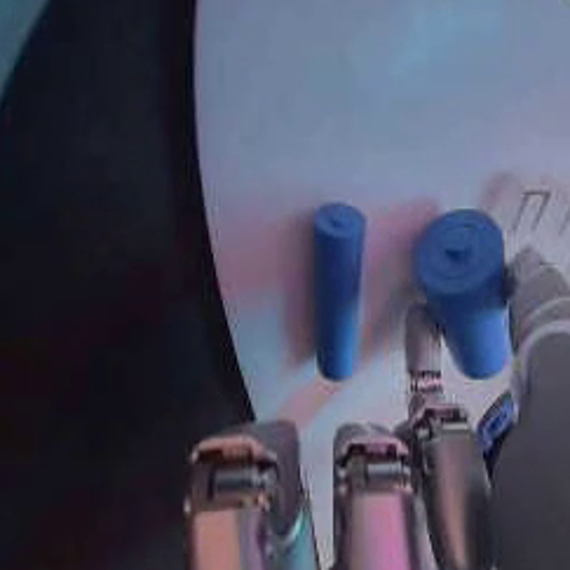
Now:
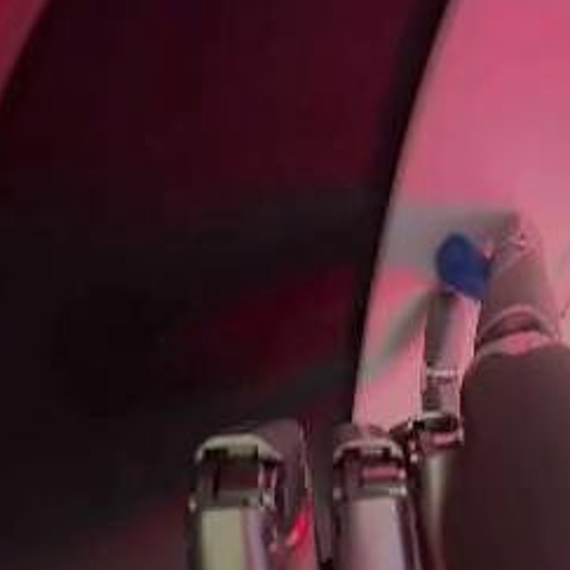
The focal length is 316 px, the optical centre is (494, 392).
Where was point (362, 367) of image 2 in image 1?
[256, 418]
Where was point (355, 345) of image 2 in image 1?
[241, 399]
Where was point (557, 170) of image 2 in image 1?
[418, 149]
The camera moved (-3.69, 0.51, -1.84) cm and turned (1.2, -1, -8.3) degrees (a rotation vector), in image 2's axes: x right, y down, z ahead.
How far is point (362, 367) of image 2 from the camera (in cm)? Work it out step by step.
In image 1: (256, 418)
Lens distortion: too large to triangulate
Estimated depth ≈ 12.2 cm
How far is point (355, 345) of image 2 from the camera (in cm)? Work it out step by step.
In image 1: (241, 399)
Lens distortion: too large to triangulate
Estimated depth ≈ 11.4 cm
